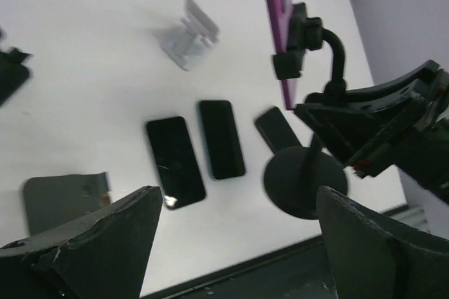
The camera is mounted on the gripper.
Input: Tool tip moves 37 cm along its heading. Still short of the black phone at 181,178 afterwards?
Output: no
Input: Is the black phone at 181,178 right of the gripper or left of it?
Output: left
